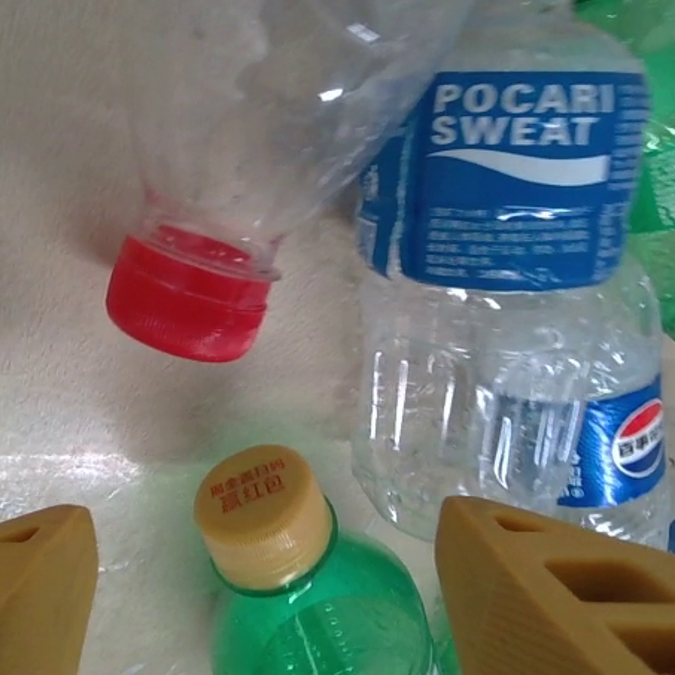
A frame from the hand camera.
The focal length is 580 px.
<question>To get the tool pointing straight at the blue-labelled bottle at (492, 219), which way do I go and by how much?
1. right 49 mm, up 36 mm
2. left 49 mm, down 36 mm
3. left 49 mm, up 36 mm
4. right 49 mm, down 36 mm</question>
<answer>1</answer>
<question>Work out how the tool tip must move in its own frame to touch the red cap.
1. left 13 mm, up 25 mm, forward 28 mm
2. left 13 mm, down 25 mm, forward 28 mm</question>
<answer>1</answer>
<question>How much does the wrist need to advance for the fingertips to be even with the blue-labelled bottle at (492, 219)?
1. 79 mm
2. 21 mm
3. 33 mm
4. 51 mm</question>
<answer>4</answer>
